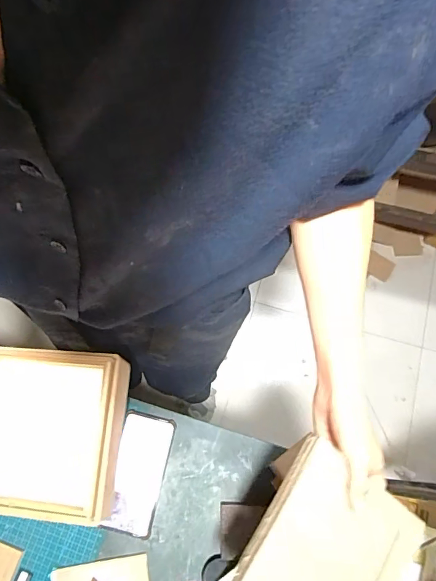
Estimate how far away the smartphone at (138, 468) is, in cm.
58.7
